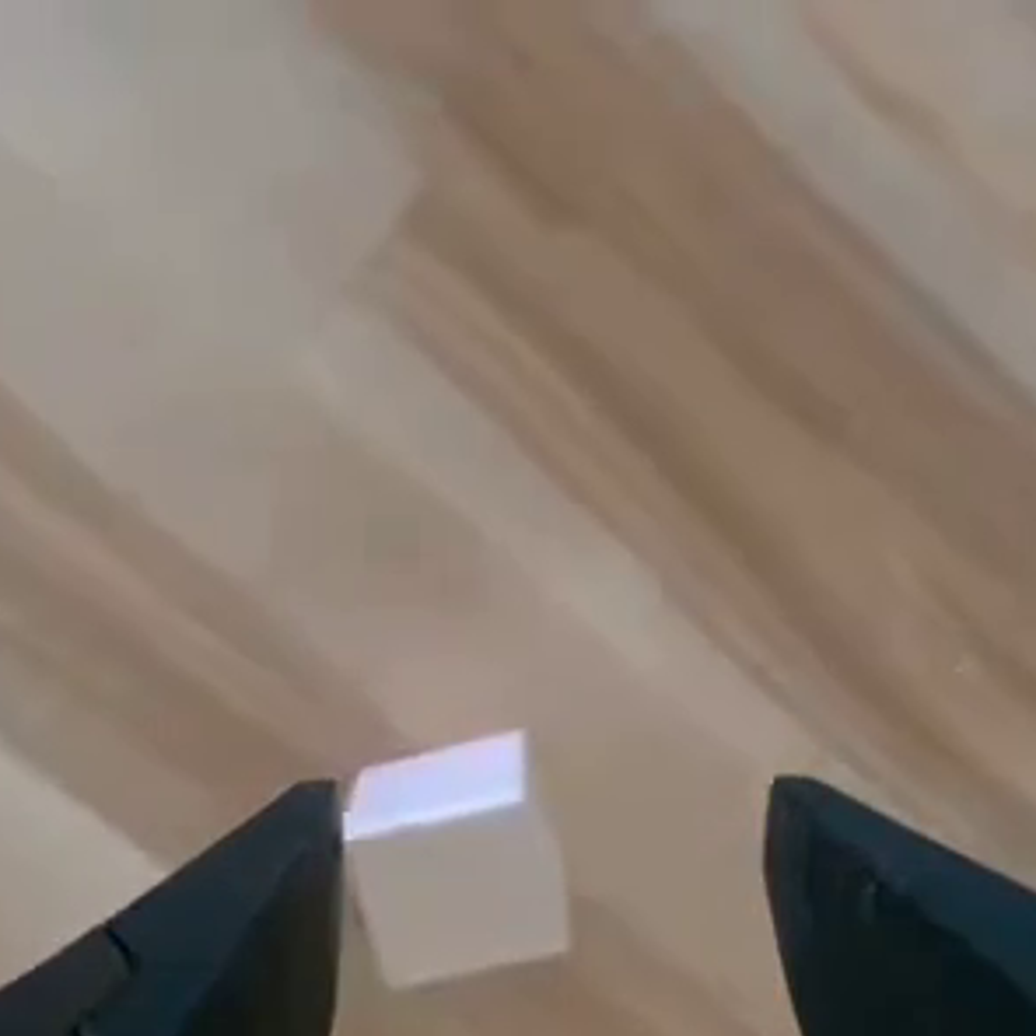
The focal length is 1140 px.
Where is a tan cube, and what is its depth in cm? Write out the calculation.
Location: (449, 862)
Edge pixels: (428, 754), (483, 971)
Size in pixels = sqrt((483 - 428)^2 + (971 - 754)^2) = 224 px
Actual size ≈ 3.7 cm
Depth = focal length * actual size / size in pixels = 1140 * 3.7 / 224 = 18.8 cm
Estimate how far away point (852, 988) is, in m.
0.09
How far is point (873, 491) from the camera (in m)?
0.19
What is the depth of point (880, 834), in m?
0.09
